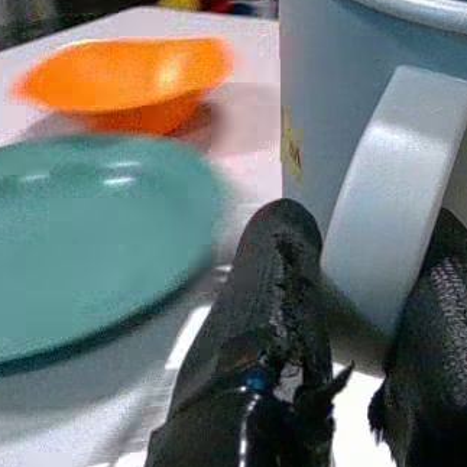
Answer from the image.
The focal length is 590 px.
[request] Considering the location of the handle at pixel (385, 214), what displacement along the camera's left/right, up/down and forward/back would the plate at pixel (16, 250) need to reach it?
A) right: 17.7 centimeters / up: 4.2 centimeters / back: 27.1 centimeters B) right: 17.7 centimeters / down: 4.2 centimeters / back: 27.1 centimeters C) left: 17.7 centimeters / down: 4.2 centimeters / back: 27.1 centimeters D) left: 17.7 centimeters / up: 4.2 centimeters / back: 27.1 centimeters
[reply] A
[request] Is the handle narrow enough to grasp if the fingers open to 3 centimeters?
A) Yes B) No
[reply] A
